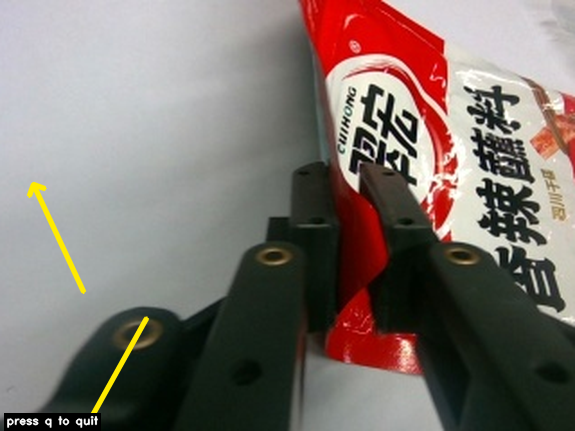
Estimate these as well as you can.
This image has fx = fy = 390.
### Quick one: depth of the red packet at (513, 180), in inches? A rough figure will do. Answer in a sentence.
The red packet at (513, 180) is at a depth of 6 inches.

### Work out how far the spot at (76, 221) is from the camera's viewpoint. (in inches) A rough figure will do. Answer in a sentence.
The camera sees the spot at (76, 221) at a depth of 4 inches.

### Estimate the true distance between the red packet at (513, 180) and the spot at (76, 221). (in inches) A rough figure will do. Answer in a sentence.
The straight-line distance between the red packet at (513, 180) and the spot at (76, 221) is 6 inches.

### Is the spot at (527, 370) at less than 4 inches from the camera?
Yes

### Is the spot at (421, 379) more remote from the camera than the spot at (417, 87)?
No

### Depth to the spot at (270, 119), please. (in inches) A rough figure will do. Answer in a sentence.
In camera coordinates, the spot at (270, 119) has a depth of 6 inches.

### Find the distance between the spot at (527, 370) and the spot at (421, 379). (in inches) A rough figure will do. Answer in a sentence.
In the real scene, the spot at (527, 370) and the spot at (421, 379) are separated by 3 inches, point to point.

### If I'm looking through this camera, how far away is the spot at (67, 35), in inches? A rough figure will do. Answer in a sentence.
The camera depth at the spot at (67, 35) is 5 inches.

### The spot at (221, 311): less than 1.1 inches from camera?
No

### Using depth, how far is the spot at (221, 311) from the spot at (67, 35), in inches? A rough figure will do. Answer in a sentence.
The spot at (67, 35) lies at a distance from the spot at (221, 311) of about 5 inches.

